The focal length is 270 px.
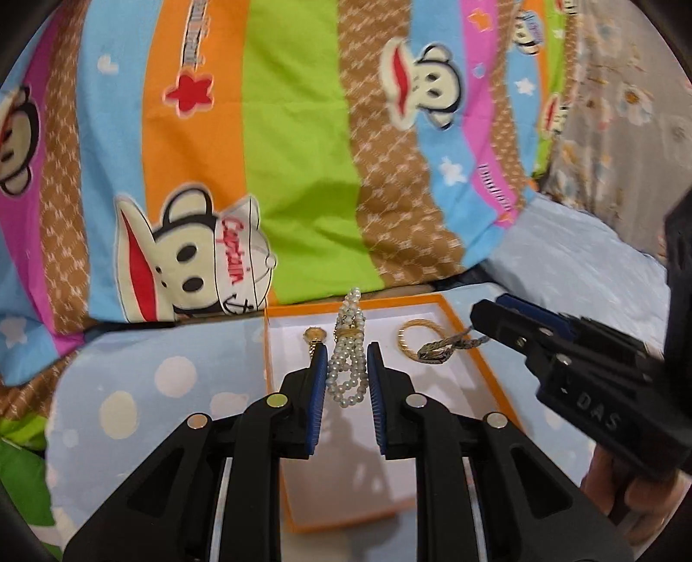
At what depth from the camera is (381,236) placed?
1.200 ft

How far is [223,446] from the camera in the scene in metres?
0.06

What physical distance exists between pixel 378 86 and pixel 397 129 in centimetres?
7.9

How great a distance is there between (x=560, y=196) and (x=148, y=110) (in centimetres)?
129.3

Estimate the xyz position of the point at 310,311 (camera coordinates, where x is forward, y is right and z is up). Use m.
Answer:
(0.274, -0.037, -0.032)

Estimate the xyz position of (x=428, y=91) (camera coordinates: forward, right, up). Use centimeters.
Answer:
(37.9, 15.1, 34.6)

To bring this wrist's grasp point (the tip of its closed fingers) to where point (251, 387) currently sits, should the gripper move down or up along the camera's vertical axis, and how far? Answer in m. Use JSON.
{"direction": "down", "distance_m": 0.062}

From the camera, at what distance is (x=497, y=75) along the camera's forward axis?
0.44 meters

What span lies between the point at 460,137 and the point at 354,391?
497 mm

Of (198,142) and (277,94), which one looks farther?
(277,94)

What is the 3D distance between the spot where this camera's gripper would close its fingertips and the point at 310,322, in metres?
0.15

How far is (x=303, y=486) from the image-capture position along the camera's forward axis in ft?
0.52

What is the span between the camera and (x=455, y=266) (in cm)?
37.6

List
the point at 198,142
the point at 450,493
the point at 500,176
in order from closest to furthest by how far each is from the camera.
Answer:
the point at 450,493 → the point at 198,142 → the point at 500,176

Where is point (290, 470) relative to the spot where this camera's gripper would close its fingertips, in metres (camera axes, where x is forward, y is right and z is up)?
(0.035, -0.042, -0.112)

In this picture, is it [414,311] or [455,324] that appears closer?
[455,324]

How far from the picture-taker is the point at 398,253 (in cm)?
37.5

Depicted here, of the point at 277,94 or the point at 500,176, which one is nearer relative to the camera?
the point at 277,94

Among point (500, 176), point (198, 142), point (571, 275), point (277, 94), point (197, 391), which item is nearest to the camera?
point (197, 391)

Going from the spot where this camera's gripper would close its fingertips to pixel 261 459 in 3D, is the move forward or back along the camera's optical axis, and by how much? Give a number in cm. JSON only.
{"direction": "back", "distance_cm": 8.0}

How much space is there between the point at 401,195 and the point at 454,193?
0.12m

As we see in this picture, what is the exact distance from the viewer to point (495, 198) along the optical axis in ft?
1.52

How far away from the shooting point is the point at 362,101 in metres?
0.33

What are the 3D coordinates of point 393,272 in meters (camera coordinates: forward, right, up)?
(0.392, 0.071, 0.013)

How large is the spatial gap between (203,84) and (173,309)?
0.29 metres

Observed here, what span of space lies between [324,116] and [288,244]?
0.18m

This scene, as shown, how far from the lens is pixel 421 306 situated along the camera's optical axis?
30.6 cm
